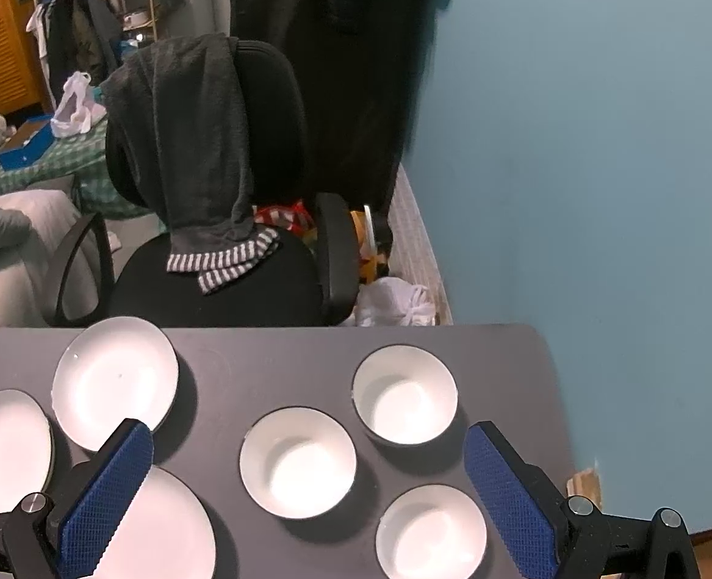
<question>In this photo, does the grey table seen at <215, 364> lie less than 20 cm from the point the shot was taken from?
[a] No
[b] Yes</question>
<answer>[a]</answer>
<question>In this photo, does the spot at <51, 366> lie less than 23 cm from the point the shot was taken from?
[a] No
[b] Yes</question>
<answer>[a]</answer>
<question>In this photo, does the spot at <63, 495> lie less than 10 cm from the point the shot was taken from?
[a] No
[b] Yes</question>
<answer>[b]</answer>
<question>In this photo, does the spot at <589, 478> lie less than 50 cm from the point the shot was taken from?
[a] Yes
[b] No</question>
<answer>[a]</answer>
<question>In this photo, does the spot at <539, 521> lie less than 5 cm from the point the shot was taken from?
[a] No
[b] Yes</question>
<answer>[a]</answer>
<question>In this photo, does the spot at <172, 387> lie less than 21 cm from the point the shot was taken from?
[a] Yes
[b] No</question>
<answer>[b]</answer>
